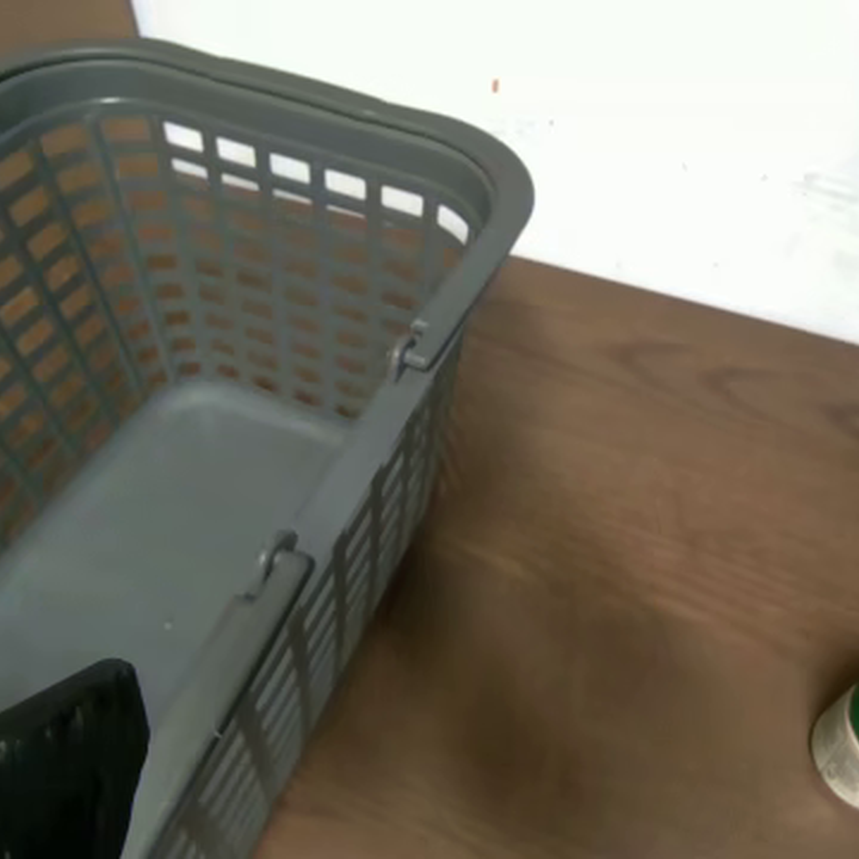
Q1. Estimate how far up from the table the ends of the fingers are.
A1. The tool tip's height over the table is 40.1 cm.

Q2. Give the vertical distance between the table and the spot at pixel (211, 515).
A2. Measured up from the table, the spot at pixel (211, 515) is at 1.7 cm.

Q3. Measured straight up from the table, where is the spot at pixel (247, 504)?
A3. Measured up from the table, the spot at pixel (247, 504) is at 1.6 cm.

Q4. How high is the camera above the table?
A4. The camera is 49.6 cm above the table.

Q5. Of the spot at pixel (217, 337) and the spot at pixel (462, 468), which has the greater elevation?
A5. Of the spot at pixel (217, 337) and the spot at pixel (462, 468), the spot at pixel (217, 337) is higher.

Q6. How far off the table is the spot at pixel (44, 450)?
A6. Measured up from the table, the spot at pixel (44, 450) is at 6.2 cm.

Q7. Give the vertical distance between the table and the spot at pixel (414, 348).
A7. Measured up from the table, the spot at pixel (414, 348) is at 27.9 cm.

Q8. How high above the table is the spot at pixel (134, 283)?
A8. The spot at pixel (134, 283) is 13.0 cm above the table.

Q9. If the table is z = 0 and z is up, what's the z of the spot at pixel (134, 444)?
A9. Relative to the table, the height of the spot at pixel (134, 444) is 2.1 cm.

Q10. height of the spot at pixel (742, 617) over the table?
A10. Relative to the table, the height of the spot at pixel (742, 617) is 0.0 cm.

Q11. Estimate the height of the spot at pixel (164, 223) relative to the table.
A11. Relative to the table, the height of the spot at pixel (164, 223) is 17.3 cm.

